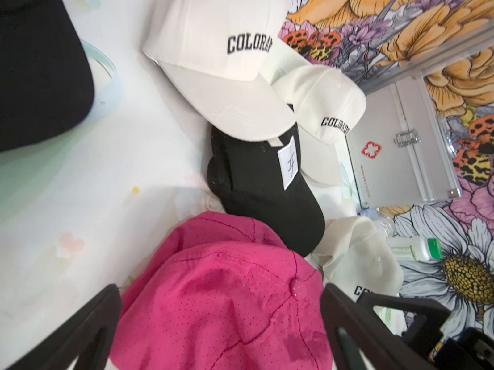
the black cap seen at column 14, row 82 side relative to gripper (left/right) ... left
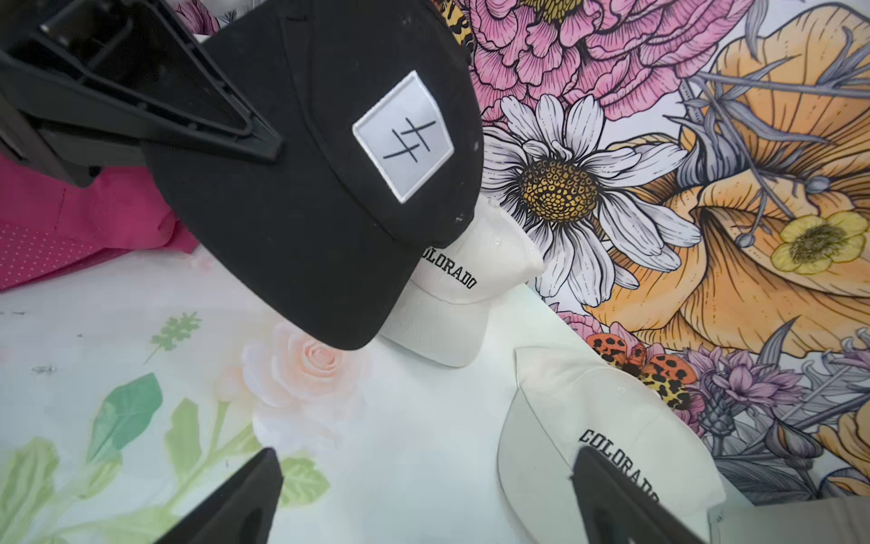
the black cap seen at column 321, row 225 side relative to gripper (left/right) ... left
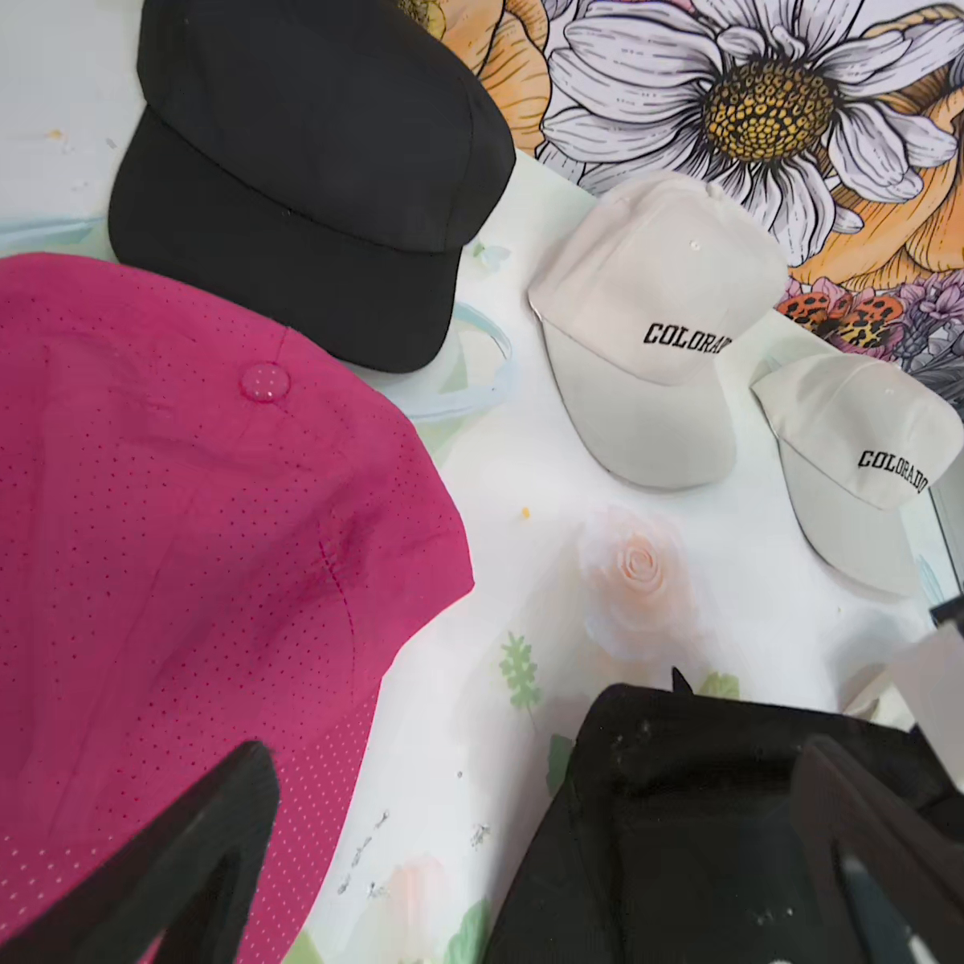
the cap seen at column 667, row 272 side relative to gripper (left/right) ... right
